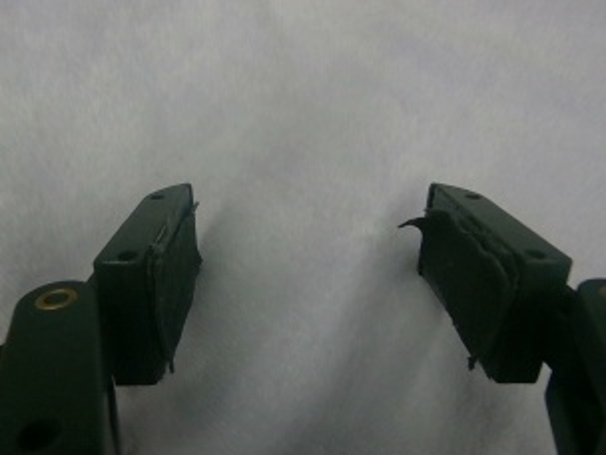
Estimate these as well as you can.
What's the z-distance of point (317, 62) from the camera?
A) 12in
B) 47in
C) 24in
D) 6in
D
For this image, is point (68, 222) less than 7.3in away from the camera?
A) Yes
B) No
A
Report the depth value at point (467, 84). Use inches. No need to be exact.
7in
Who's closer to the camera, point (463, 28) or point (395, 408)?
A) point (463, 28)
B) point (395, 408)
B
